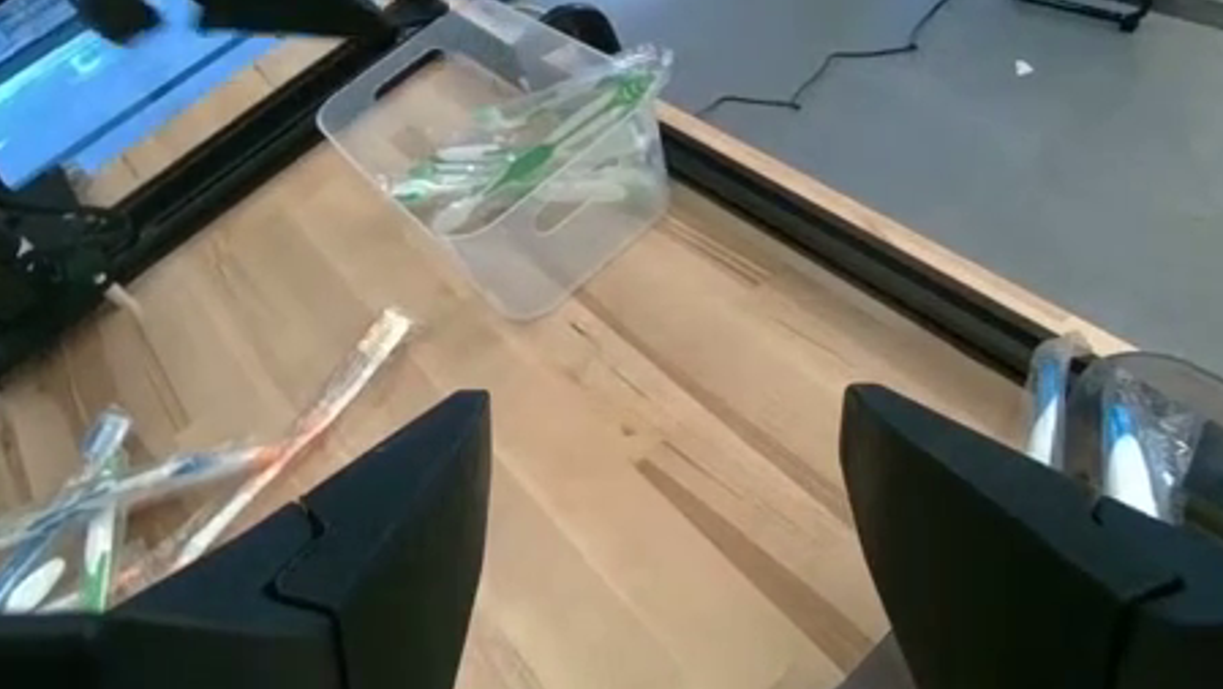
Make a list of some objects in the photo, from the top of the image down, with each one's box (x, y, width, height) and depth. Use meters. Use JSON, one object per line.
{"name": "clear plastic bin", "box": [319, 0, 351, 319], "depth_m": 0.493}
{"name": "wrapped toothbrush", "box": [1027, 332, 60, 136], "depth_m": 0.294}
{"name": "wrapped toothbrush", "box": [1103, 368, 101, 155], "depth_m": 0.269}
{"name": "wrapped toothbrush", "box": [79, 455, 46, 158], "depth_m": 0.460}

